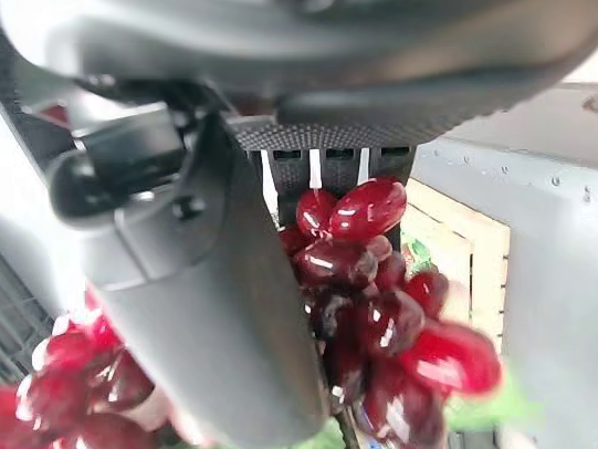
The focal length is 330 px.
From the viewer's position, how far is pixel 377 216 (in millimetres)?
109

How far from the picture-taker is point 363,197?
11.1 centimetres

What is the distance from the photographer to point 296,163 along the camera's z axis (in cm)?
12.3

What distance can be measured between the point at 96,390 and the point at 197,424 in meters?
0.027

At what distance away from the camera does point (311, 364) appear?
6.7 centimetres

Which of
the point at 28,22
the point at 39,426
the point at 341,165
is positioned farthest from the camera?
the point at 341,165

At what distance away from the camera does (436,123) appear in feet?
0.219

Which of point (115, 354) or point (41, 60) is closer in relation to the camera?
point (41, 60)

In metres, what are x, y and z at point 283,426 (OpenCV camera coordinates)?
(-0.003, 0.040, 0.064)

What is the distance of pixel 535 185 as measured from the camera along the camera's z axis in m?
0.485

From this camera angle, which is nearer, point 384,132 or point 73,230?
point 73,230

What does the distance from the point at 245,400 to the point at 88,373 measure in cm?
4.5

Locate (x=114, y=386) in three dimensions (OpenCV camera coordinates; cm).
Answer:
(-4.3, 3.7, 7.4)

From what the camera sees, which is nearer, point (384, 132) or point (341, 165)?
point (384, 132)

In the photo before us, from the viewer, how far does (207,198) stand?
4.8 cm

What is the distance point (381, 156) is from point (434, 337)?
0.209ft

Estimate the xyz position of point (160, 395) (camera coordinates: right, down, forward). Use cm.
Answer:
(-3.3, 4.1, 7.6)

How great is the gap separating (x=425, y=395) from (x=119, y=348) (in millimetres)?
77

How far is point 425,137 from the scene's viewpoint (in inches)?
3.20

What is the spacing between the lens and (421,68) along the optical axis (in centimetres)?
4.6

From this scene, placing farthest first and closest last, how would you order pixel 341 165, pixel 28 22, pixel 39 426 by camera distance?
pixel 341 165
pixel 39 426
pixel 28 22

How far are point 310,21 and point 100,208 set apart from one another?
38 millimetres
